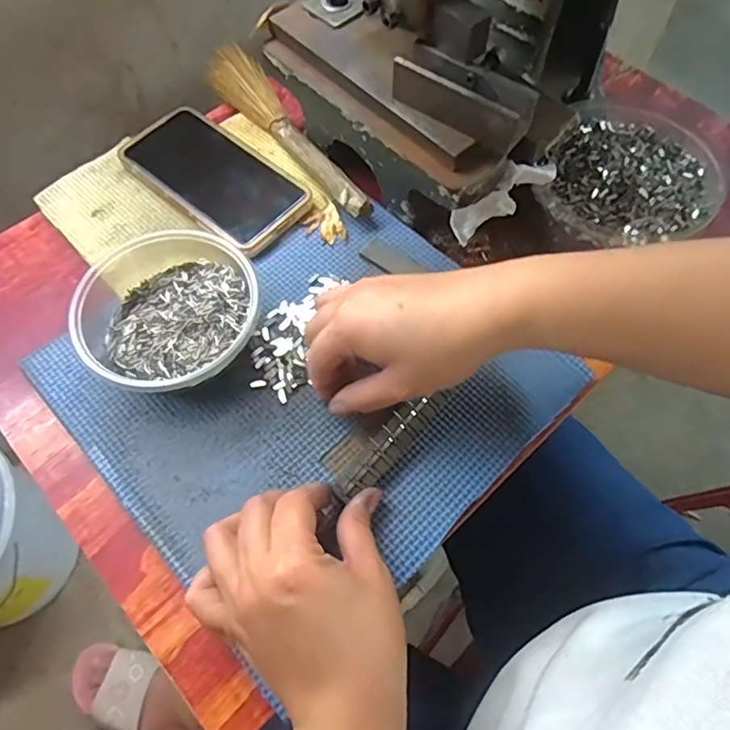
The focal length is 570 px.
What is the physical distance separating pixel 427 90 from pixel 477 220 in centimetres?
9.4

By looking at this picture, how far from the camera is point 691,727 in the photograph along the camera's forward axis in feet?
0.620

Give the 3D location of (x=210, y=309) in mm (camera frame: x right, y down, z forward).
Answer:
(-101, -36, 371)

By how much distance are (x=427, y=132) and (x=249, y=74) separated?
21.9 centimetres

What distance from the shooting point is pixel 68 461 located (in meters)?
0.366

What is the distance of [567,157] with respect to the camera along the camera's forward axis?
0.432 metres

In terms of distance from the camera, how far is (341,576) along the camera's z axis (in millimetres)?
267

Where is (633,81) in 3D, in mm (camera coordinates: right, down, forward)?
(247, -260, 521)

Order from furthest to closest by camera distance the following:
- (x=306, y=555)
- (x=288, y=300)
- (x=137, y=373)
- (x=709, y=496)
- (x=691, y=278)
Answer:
(x=709, y=496), (x=288, y=300), (x=137, y=373), (x=691, y=278), (x=306, y=555)

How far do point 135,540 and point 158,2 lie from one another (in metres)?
0.523

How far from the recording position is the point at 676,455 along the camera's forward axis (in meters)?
1.120

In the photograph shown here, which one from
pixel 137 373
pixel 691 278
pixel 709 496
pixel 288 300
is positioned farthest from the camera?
pixel 709 496

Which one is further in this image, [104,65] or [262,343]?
[104,65]

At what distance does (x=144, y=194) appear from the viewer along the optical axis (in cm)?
45.5

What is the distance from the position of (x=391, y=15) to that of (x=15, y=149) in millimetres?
440

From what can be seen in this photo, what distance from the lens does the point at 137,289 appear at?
1.278ft

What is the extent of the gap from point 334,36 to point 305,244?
0.505 feet

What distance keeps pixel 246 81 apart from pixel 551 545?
0.469 meters

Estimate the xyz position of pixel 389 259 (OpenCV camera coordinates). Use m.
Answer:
(0.018, -0.077, 0.416)

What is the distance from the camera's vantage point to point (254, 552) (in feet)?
0.890

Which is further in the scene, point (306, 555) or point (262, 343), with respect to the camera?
point (262, 343)

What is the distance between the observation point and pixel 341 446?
0.356m

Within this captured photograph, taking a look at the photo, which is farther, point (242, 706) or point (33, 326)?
point (33, 326)
